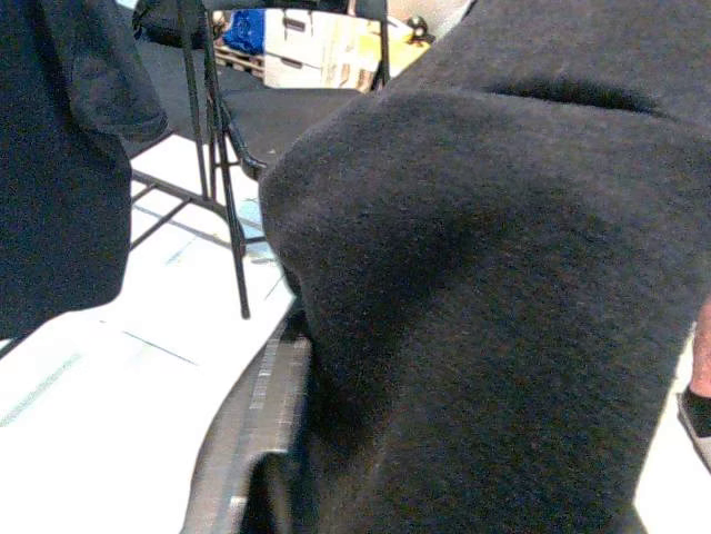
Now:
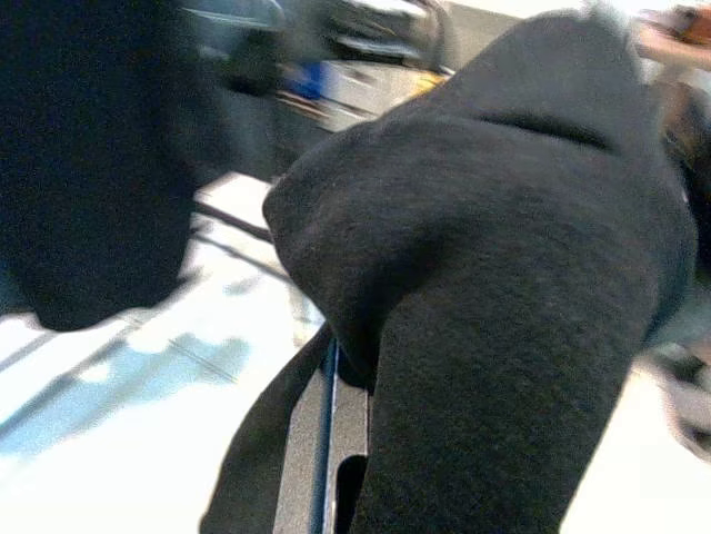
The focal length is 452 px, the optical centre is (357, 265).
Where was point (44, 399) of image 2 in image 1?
out of view
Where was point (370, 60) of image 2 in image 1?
[305, 7]
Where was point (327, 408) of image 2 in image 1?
moved
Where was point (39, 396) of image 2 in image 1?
out of view
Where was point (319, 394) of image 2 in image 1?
moved
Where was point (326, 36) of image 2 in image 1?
out of view
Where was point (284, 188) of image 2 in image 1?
on the gripper
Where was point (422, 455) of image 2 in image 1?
on the gripper
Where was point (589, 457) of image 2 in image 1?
on the gripper
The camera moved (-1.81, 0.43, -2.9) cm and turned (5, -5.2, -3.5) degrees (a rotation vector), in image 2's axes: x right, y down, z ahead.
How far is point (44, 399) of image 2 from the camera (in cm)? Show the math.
In image 1: out of view, so can't triangulate
Depth ≈ 85.2 cm
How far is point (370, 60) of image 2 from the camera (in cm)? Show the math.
In image 1: (305, 7)
Lens distortion: small
Without the rotation = (305, 7) rotated by (-5, 5.2, 3.5) degrees = (361, 57)
Shift in x = 361 - 370 = -9 px, too small to triangulate
Depth ≈ 96.5 cm
